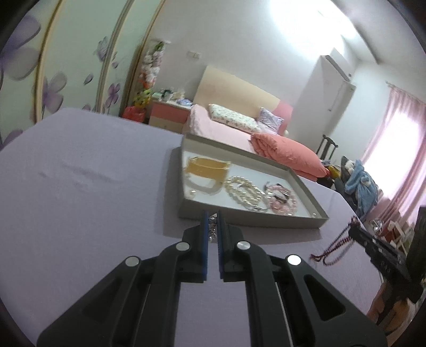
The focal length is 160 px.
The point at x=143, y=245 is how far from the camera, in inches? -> 6.0
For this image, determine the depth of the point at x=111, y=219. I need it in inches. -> 6.2
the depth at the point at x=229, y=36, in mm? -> 1561
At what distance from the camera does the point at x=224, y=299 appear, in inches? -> 5.3
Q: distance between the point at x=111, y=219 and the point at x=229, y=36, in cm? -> 233.0
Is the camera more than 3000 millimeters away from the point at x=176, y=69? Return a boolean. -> False
